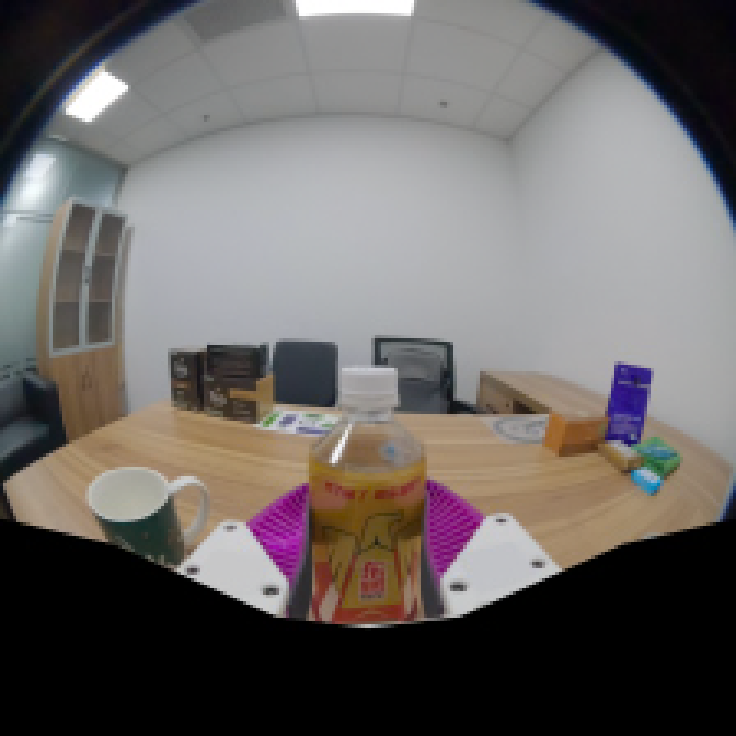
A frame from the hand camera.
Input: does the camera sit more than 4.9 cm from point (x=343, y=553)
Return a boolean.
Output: True
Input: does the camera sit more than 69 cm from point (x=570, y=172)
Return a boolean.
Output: True
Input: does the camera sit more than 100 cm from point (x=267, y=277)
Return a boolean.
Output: True
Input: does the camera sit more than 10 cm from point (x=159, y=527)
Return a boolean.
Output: True
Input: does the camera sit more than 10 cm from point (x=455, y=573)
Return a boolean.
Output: False
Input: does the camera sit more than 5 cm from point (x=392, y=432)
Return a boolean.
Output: True
